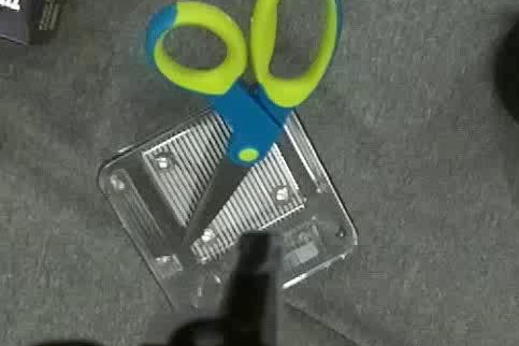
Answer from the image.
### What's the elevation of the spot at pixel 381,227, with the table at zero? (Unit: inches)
0.0

